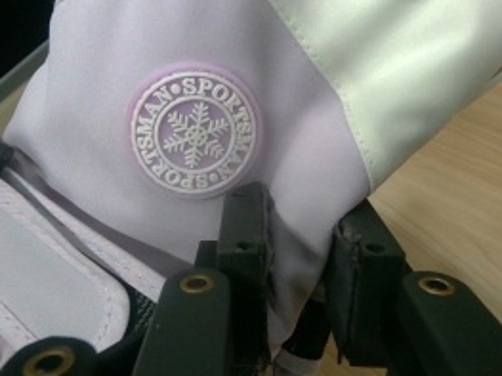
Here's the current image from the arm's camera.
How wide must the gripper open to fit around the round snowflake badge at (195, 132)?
Somewhere near 2.5cm.

